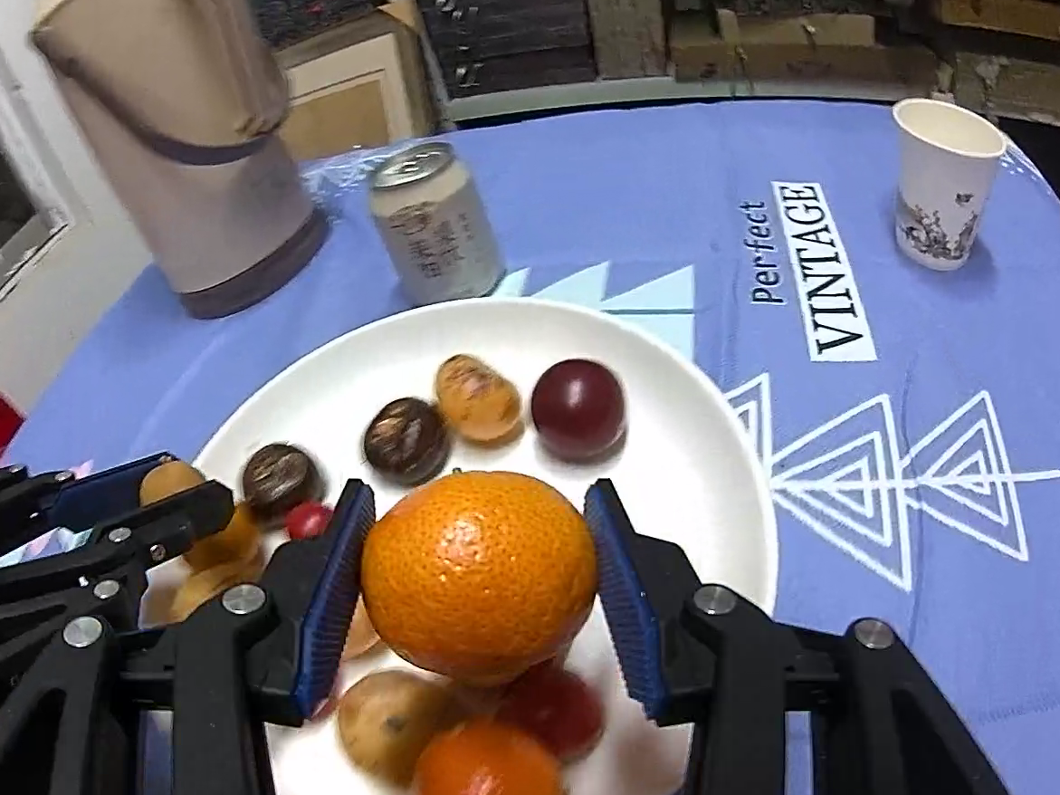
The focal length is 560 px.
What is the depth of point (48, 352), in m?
1.075
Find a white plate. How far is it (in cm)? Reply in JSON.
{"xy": [721, 485], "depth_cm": 18.3}
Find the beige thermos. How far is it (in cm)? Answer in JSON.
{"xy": [178, 123], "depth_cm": 33.0}
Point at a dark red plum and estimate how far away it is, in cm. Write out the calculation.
Pixel: (578, 408)
Opposite edges: (578, 359), (578, 464)
Size in pixels = 464 - 359 = 105 px
Real size ~ 4.3 cm
Distance from the camera = focal length * real size / size in pixels = 560 * 4.3 / 105 = 22.9 cm
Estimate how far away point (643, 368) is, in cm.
22.8
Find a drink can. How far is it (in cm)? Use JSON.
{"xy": [436, 236], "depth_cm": 30.6}
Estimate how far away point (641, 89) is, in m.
1.128
